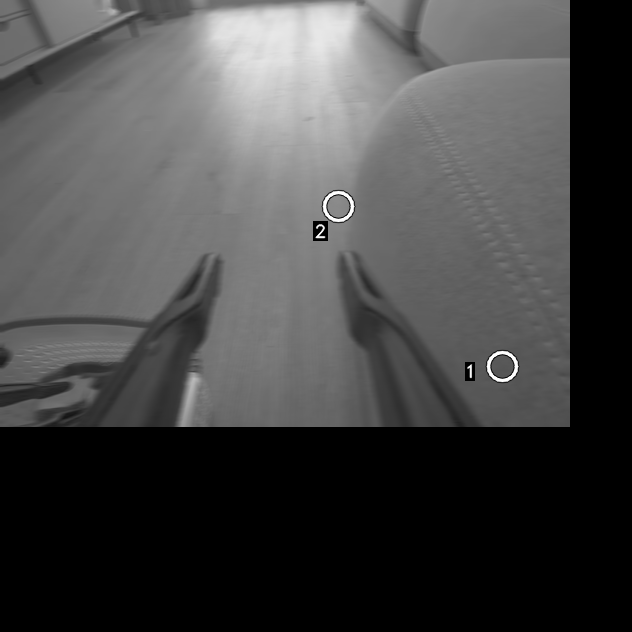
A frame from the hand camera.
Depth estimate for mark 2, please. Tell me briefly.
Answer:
Mark 2 is at a depth of 0.668 meters.
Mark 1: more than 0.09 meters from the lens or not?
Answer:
yep
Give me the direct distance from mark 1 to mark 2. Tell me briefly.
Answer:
The Euclidean distance from mark 1 to mark 2 measures 0.554 meters.
